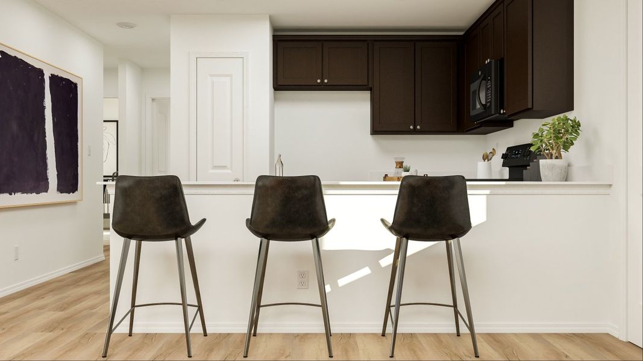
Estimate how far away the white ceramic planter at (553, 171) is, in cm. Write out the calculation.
Opposite edges: (539, 169), (568, 169)
Physical size ≈ 18.9 cm
Size in pixels = 568 - 539 = 29 px
Focal length ≈ 440 px
Distance from the camera = focal length * physical size / size in pixels = 440 * 18.9 / 29 = 286.8 cm
